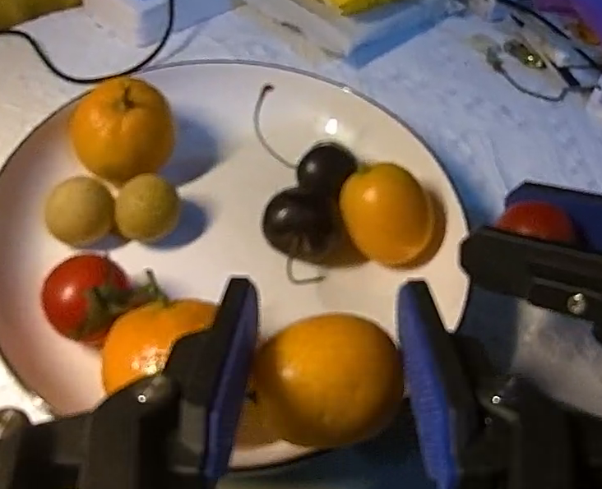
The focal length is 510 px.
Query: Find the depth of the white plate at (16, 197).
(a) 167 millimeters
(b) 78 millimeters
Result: (a)
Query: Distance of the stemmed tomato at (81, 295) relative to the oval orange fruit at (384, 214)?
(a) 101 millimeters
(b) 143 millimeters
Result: (a)
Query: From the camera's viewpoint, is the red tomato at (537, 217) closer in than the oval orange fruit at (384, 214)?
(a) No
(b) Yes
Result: (b)
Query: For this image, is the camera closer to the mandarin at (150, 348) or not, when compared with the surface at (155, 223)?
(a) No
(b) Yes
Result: (b)
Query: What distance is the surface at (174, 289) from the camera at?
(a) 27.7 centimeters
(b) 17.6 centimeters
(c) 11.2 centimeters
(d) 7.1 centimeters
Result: (b)
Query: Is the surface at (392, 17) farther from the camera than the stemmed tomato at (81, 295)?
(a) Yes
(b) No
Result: (a)
